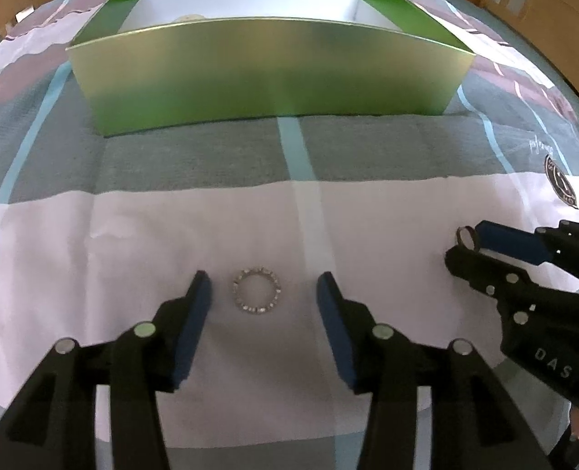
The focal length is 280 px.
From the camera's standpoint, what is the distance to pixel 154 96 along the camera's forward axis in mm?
135

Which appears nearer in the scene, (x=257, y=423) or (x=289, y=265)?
(x=257, y=423)

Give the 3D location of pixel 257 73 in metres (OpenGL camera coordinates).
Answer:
(-0.017, 0.092, -0.140)

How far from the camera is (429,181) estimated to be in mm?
172

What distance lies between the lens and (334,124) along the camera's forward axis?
7.13 inches

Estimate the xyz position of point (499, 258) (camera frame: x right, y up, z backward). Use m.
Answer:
(0.147, -0.020, -0.154)

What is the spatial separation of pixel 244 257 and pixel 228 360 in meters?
0.049

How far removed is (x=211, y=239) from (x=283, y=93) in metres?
0.100

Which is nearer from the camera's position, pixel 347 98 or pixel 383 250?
pixel 383 250

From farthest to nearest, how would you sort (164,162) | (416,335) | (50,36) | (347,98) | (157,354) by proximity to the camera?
(50,36) > (347,98) > (164,162) > (416,335) > (157,354)

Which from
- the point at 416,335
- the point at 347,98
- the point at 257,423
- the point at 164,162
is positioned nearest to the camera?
the point at 257,423

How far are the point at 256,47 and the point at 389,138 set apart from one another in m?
0.112

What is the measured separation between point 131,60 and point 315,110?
0.123 meters

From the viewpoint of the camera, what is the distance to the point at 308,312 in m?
0.125

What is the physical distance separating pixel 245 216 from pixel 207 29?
0.099 m

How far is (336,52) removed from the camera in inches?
5.37

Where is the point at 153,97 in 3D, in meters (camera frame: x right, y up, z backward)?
(-0.079, 0.080, -0.136)

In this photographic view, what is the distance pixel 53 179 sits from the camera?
0.424 ft

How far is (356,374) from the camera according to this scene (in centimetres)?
7.0

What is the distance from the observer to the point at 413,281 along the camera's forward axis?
139 mm

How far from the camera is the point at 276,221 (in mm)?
143

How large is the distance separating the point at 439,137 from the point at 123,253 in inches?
9.22

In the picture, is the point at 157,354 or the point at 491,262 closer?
the point at 157,354
